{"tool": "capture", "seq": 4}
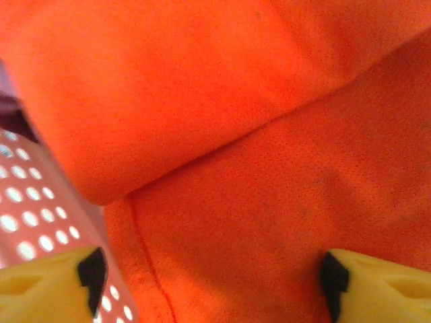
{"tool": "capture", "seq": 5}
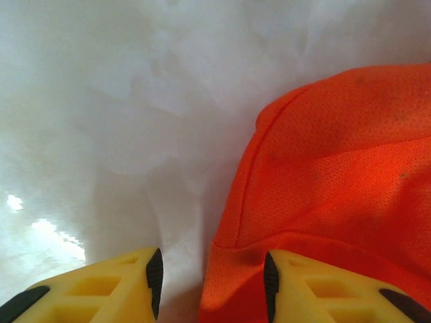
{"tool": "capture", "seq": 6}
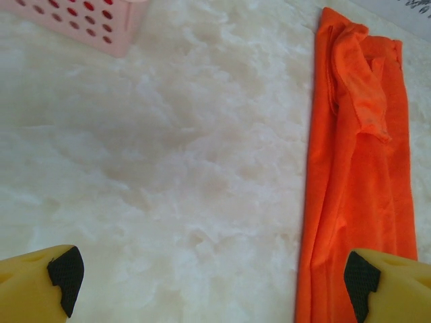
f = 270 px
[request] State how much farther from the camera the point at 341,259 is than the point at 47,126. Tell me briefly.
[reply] That's about 5.7 cm.
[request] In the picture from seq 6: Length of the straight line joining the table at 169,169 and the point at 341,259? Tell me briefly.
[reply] Just about 20.5 cm.
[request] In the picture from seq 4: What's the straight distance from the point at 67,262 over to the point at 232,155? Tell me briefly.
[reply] It comes to 6.0 cm.
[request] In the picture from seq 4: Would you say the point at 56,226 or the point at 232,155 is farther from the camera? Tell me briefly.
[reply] The farther one is the point at 56,226.
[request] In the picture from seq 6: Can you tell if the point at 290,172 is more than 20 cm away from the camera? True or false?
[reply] True
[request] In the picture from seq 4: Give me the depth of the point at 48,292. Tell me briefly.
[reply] Estimated at 6.4 cm.
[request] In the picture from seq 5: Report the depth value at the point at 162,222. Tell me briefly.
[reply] About 9.7 cm from the camera.
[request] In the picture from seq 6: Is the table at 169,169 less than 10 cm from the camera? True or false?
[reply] False
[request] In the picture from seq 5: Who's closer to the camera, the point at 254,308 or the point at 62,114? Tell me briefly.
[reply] The point at 62,114 is closer to the camera.
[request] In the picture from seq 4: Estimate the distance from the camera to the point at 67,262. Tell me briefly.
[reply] Looks like 7.6 cm.
